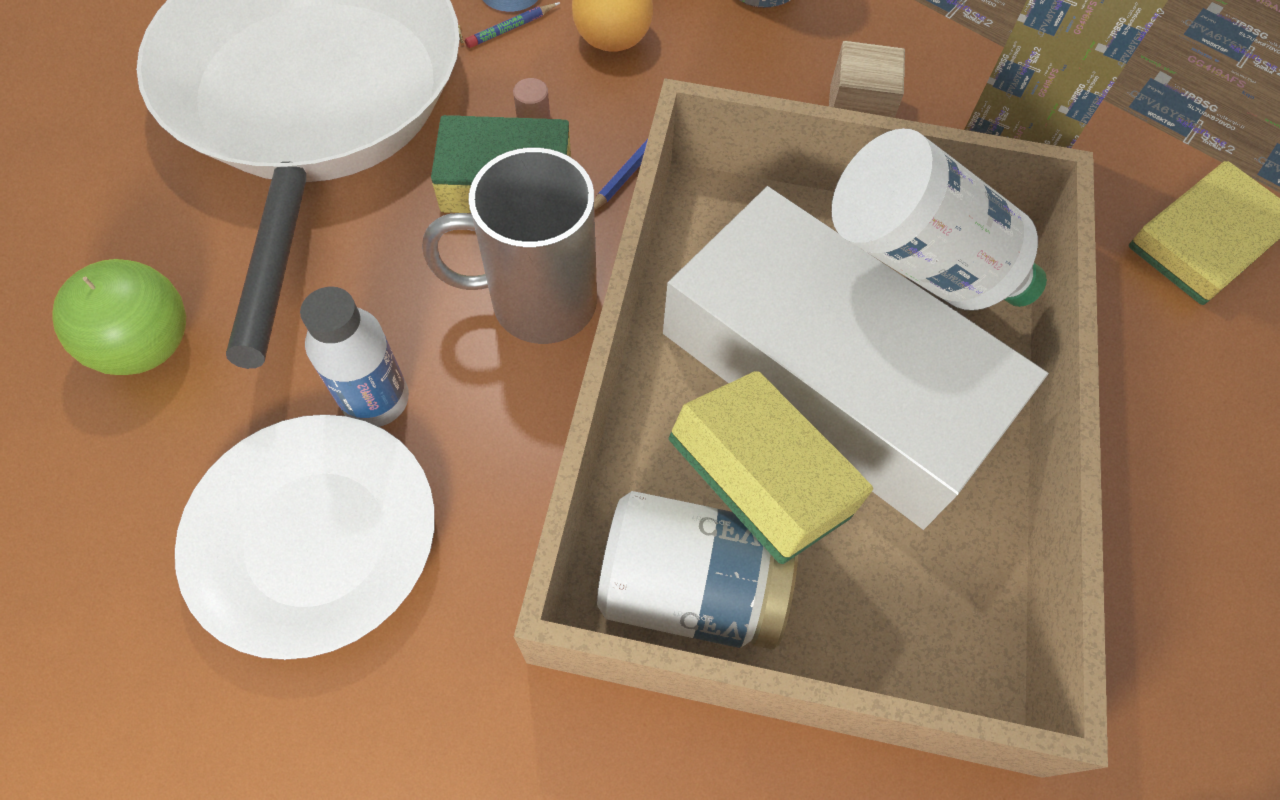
Query: Check whether the distance from the camera to the bottle near (353, 357) is below 840 millimeters. (yes/no)
Result: Yes
Query: What's the z-distance of the sponge near (769, 465) from the camera in millimetres?
Result: 480 millimeters
Query: The sponge near (769, 465) and the cube near (868, 79): distance in millimetres?
Result: 355 millimeters
Query: How far does the camera sit from the cube near (868, 79) in millimetres?
Result: 676 millimeters
Query: point (23, 16) vs point (23, 628), which is further away
Result: Point (23, 16)
Query: Less than 400 millimeters between the lens and point (581, 189)? (yes/no)
Result: No
Query: For this image, determine the depth of point (936, 485). Answer in millimetres.
Result: 516 millimeters
